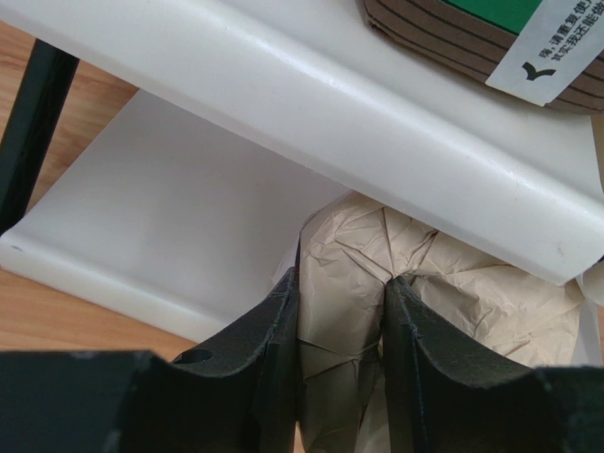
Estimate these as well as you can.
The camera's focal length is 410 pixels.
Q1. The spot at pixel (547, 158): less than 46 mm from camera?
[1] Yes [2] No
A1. [2]

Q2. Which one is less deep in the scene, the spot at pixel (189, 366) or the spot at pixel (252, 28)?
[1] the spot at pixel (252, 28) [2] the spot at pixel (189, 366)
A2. [2]

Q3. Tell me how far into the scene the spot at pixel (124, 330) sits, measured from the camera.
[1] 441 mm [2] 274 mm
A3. [2]

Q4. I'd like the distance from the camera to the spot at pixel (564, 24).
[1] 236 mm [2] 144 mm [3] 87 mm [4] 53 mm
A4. [3]

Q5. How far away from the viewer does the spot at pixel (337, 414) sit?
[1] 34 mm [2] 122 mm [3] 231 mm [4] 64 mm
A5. [2]

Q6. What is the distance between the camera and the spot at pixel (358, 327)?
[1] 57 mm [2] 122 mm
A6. [2]

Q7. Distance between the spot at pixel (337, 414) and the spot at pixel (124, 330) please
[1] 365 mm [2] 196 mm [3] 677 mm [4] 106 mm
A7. [2]

